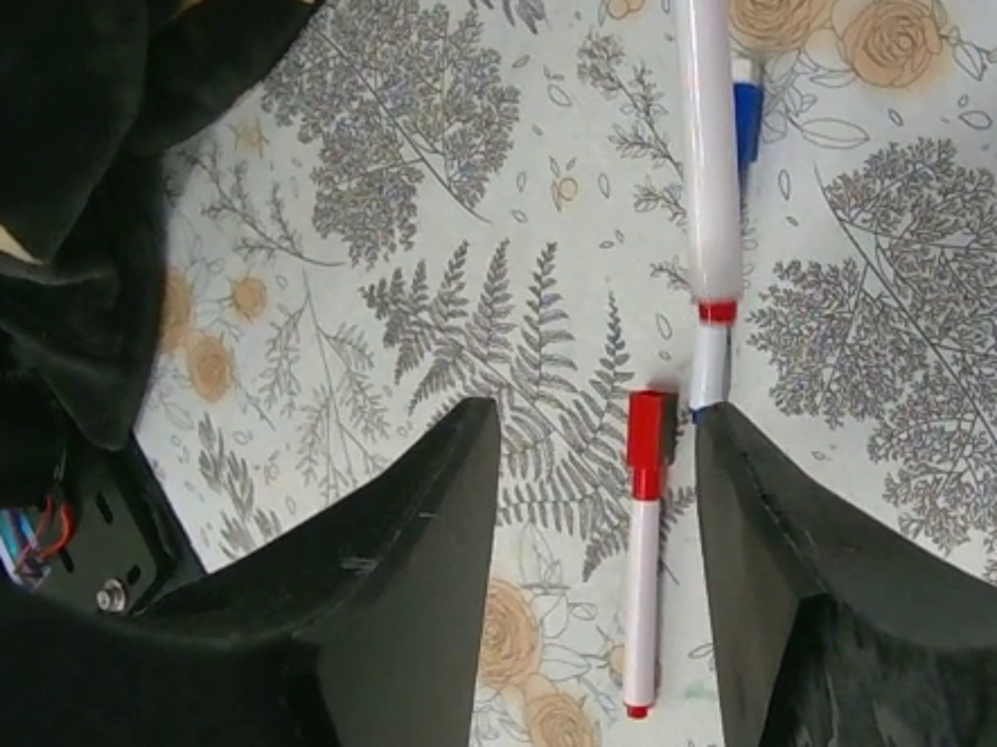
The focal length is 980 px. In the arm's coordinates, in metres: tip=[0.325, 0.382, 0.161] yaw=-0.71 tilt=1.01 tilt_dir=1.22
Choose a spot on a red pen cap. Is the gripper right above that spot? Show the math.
Red pen cap: pixel (650, 405)
Where the gripper would land: (864, 380)
Error right in the picture ≈ -0.064 m
Error up in the picture ≈ -0.007 m
Picture right, in the arm's axes = (cos(yaw), sin(yaw)) = (cos(-0.71), sin(-0.71)) = (0.758, -0.652)
Picture up, in the arm's axes = (-sin(yaw), cos(yaw)) = (0.652, 0.758)
Move = error right × picture right + error up × picture up = -0.064 × (0.758, -0.652) + (-0.007) × (0.652, 0.758) = (-0.053, 0.036) m
New position = tip + move = (0.325, 0.382) + (-0.053, 0.036) = (0.272, 0.418) m
Distance to move = √((-0.053)² + 0.036²) = 0.064 m
Lined up (within 0.02 m)? 0.064 ≥ 0.02, so no
